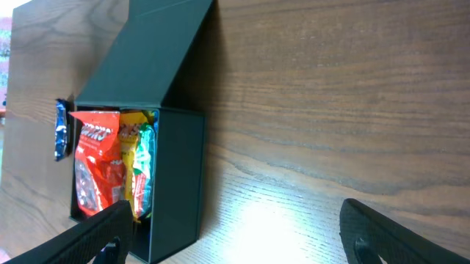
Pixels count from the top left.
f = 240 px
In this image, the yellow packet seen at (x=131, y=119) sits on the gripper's left.
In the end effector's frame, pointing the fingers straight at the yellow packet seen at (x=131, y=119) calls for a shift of 14.6 cm to the left and 5.5 cm down.
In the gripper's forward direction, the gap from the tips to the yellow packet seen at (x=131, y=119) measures 24.1 cm.
